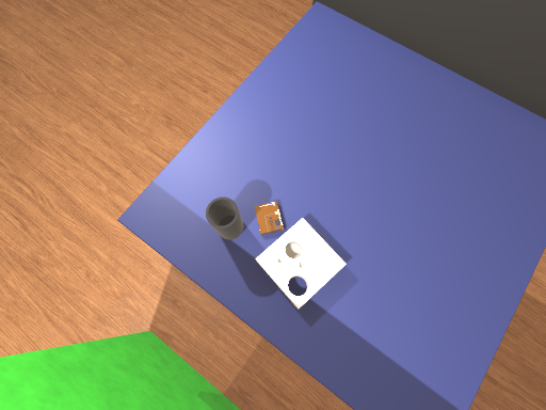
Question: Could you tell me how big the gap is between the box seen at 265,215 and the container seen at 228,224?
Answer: 3 centimeters

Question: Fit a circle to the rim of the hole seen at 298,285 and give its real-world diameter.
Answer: 4 centimeters

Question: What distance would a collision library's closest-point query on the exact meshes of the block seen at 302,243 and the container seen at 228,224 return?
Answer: 6 centimeters

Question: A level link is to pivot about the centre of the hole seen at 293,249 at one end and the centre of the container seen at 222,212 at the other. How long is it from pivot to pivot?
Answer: 13 centimeters

